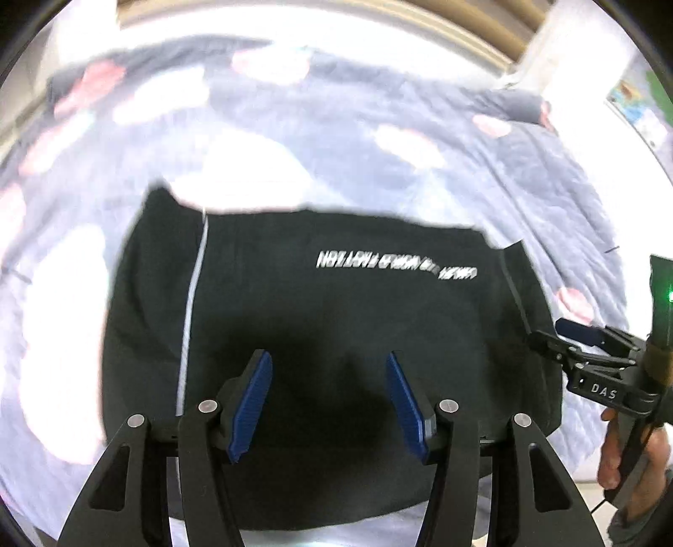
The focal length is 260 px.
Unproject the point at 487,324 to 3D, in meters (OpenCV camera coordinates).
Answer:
(0.171, 0.041, 0.247)

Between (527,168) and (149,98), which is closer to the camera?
(149,98)

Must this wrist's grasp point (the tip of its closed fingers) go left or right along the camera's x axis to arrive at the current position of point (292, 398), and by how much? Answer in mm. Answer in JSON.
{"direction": "left", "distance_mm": 29}

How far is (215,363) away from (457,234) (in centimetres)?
29.3

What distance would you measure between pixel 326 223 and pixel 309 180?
0.494 ft

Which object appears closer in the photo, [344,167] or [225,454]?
[225,454]

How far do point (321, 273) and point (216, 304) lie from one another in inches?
3.73

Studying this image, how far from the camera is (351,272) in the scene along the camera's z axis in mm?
225

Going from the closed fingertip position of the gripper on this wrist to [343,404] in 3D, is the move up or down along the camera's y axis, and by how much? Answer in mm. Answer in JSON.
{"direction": "down", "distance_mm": 55}

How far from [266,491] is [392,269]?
0.215 metres

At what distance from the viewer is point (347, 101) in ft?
1.589

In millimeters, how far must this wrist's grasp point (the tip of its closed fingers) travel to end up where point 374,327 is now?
90

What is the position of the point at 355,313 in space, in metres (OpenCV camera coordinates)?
(0.020, 0.022, 0.215)

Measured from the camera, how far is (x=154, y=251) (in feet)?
0.683

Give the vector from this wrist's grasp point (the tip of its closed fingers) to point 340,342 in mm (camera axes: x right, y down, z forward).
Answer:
(7, 9, 75)

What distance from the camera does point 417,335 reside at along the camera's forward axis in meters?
0.218

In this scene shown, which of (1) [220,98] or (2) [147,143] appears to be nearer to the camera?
(2) [147,143]

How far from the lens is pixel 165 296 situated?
200 mm

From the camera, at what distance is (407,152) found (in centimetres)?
45.1

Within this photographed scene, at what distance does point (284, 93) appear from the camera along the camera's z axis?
1.450 ft

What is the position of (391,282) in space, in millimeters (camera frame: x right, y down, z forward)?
(54, -4, 228)

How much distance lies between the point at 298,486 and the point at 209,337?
0.451ft

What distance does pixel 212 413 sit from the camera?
72 mm

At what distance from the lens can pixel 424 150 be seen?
467 millimetres

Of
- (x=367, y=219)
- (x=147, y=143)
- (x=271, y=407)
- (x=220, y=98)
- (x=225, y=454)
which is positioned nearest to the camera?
(x=225, y=454)

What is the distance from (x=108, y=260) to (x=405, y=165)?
500 mm

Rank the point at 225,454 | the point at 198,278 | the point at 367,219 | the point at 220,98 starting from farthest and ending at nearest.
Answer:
the point at 220,98, the point at 367,219, the point at 198,278, the point at 225,454
